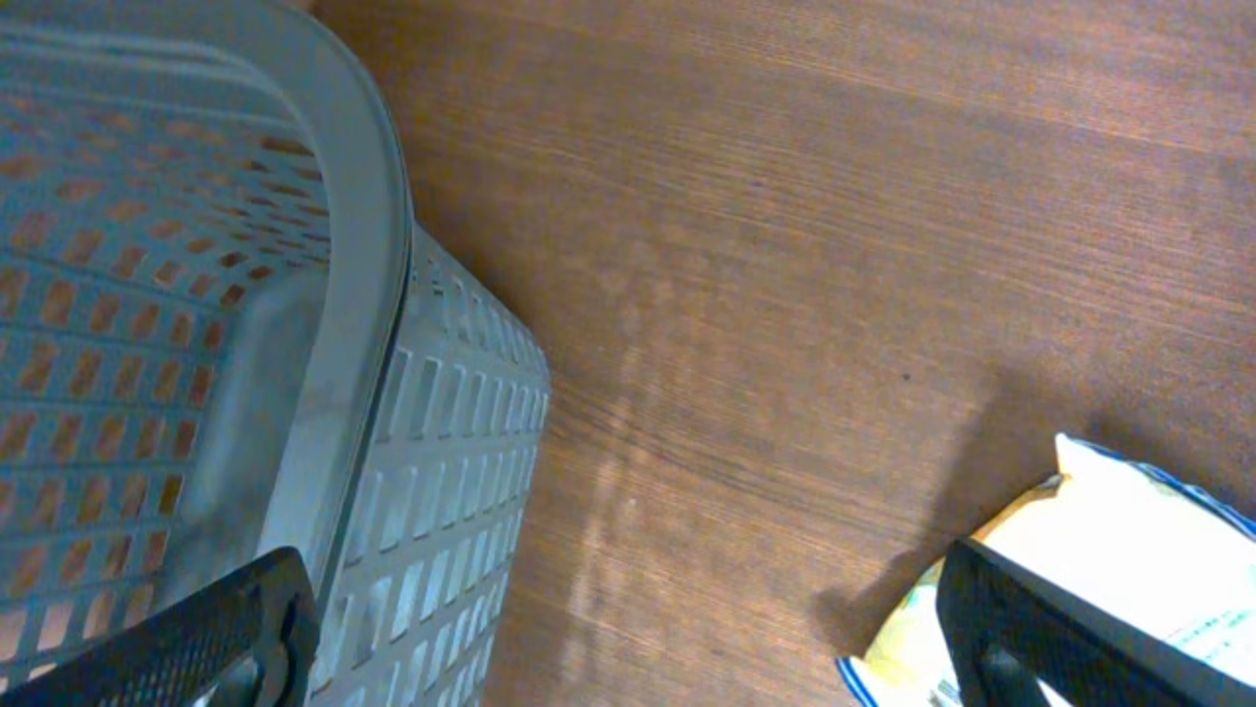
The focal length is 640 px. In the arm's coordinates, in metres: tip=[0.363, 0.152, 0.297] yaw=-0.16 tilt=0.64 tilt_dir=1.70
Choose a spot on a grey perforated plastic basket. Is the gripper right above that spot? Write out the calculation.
Grey perforated plastic basket: at (228, 281)
Where the gripper would land: (731, 487)
Error right in the image ≈ -0.325 m
Error up in the image ≈ 0.130 m
Image right, in the arm's axes = (cos(yaw), sin(yaw)) = (cos(-0.16), sin(-0.16)) = (0.987, -0.159)
Image up, in the arm's axes = (-sin(yaw), cos(yaw)) = (0.159, 0.987)
Move = error right * image right + error up * image up = -0.325 * (0.987, -0.159) + 0.130 * (0.159, 0.987) = (-0.300, 0.180) m
New position = tip + move = (0.363, 0.152) + (-0.300, 0.180) = (0.063, 0.332) m
Distance to move = sqrt((-0.300)^2 + 0.180^2) = 0.350 m
Lined up (within 0.02 m)? 0.350 >= 0.02, so no
